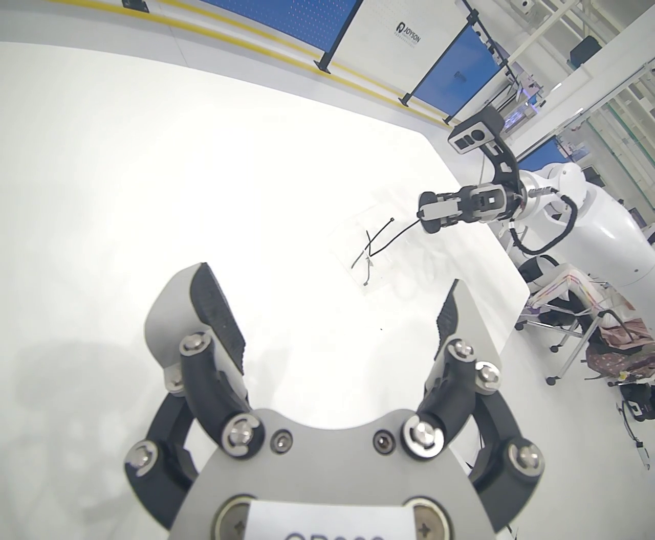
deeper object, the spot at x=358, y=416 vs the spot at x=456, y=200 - The spot at x=456, y=200.
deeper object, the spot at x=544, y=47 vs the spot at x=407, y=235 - The spot at x=544, y=47.
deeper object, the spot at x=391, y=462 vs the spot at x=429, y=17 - The spot at x=429, y=17.
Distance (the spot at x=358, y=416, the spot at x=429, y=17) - 3.32 meters.
